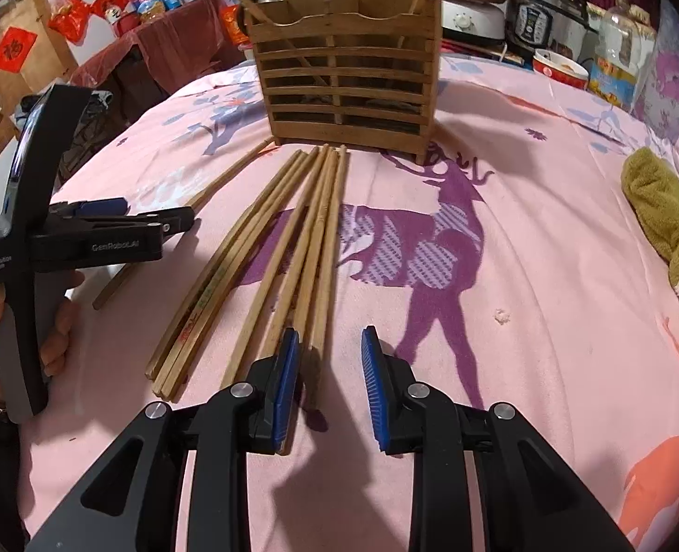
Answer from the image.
What depth would a depth sensor at the camera report for the pink table near (540, 255)?
Answer: 142 millimetres
Which is closer: the wooden holder near (347, 78), the point at (554, 247)?
Answer: the point at (554, 247)
What's the extra depth of the point at (218, 64) beyond the point at (517, 180)?
Answer: 1296 millimetres
If you measured from the camera, how much farther would the point at (236, 77) be than the point at (460, 418)?
Answer: 351 millimetres
Can you tell how far the point at (127, 392) is from the camera?
Answer: 120 millimetres
The wooden holder near (347, 78) is how far from the pink table near (540, 255)?
Answer: 180 millimetres
